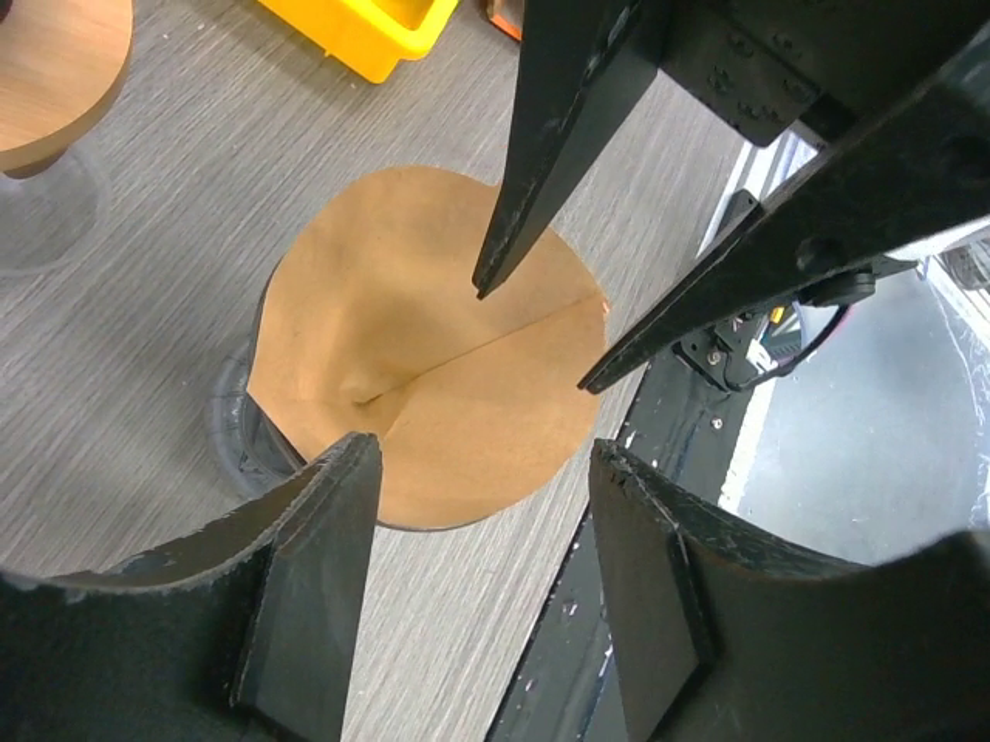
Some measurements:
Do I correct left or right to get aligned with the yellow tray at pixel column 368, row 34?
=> left
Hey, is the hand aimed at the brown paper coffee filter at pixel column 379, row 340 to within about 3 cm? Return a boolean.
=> False
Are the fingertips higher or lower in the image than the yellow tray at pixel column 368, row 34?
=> The fingertips are lower in the image.
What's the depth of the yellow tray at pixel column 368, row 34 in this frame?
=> Roughly 35.1 cm from the viewpoint.
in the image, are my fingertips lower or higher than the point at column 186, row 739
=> The fingertips are higher in the image.
